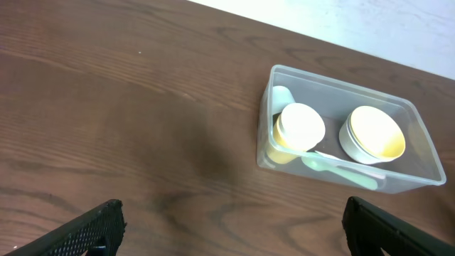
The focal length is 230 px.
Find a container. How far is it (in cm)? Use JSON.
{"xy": [334, 97], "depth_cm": 47.9}
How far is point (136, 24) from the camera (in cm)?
54.9
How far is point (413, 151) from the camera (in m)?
0.436
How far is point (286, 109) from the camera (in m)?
0.374
